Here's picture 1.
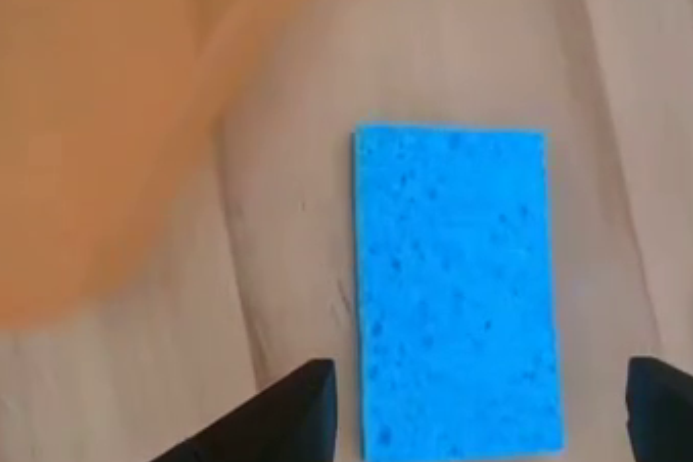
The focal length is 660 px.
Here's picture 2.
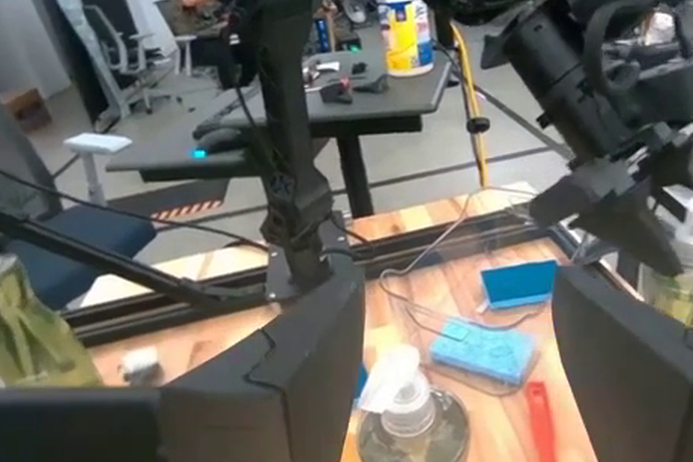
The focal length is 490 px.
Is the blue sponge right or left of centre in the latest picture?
Right
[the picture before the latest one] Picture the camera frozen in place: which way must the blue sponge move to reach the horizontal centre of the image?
Left
